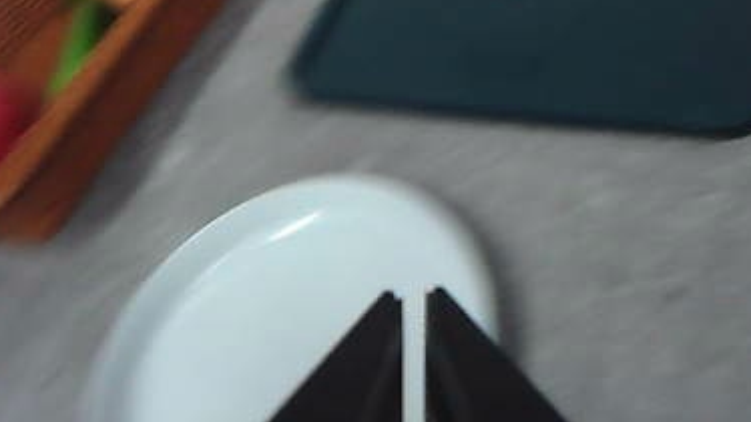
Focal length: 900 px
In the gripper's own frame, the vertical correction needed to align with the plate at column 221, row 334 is 0.178 meters down.
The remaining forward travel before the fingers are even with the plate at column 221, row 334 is 0.246 meters.
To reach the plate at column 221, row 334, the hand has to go left.
